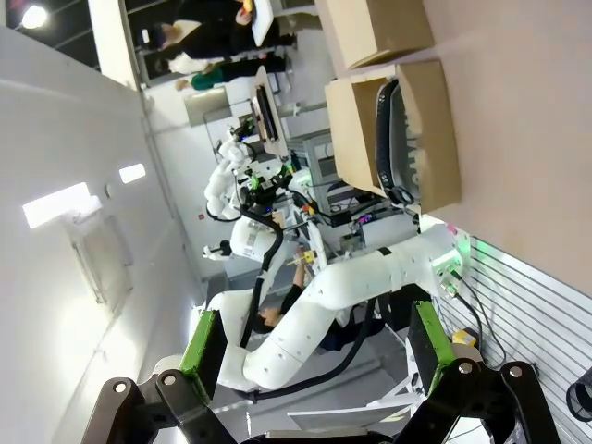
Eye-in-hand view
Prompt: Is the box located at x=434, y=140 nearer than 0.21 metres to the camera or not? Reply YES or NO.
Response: NO.

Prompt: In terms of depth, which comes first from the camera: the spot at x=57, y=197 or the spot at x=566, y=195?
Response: spot at x=566, y=195

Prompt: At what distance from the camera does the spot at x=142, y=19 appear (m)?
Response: 4.89

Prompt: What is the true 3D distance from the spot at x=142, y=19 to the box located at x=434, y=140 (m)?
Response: 6.51

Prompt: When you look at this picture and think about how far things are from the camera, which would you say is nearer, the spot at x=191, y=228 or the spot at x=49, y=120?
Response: spot at x=49, y=120

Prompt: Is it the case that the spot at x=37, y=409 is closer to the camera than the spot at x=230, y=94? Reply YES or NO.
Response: YES.

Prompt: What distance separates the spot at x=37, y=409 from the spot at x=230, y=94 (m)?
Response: 5.32

